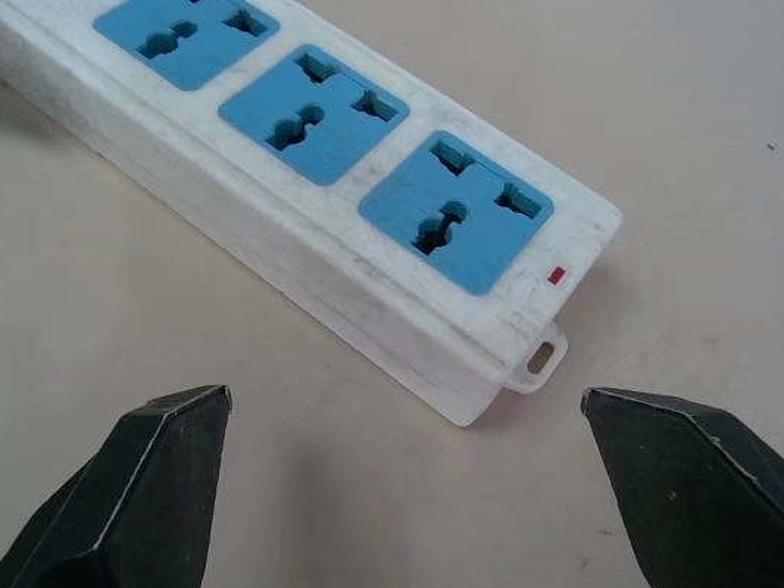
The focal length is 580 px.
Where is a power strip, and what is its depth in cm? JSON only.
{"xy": [409, 224], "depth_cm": 12.9}
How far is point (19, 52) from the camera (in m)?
0.151
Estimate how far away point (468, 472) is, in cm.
14.1
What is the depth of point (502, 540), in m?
0.134
